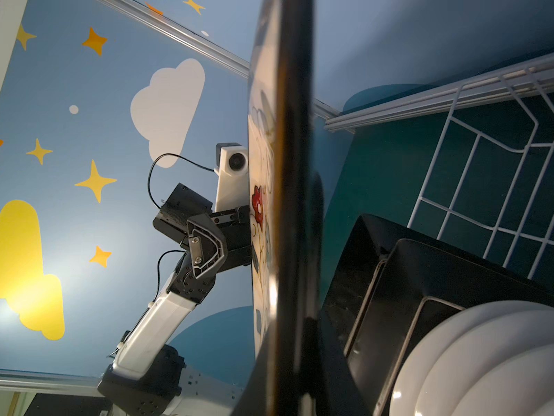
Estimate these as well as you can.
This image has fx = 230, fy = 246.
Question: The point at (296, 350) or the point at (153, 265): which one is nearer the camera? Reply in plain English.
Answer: Closer: the point at (296, 350)

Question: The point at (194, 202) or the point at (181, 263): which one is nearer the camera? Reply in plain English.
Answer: Closer: the point at (194, 202)

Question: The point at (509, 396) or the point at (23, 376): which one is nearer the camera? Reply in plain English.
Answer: Closer: the point at (509, 396)

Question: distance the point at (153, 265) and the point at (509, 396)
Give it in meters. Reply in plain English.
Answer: That's roughly 0.848 m.

